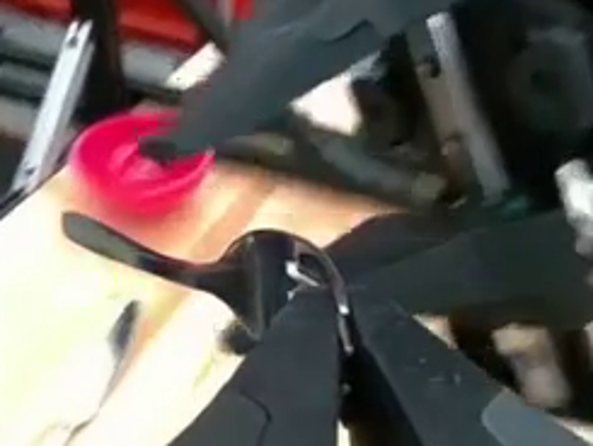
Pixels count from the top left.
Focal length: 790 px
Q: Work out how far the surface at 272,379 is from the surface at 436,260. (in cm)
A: Looks like 9.9 cm.
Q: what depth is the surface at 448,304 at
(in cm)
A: I'd estimate 17.4 cm.
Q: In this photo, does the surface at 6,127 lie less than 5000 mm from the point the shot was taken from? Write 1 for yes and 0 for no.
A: 1
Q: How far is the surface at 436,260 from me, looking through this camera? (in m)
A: I'd say 0.171 m.
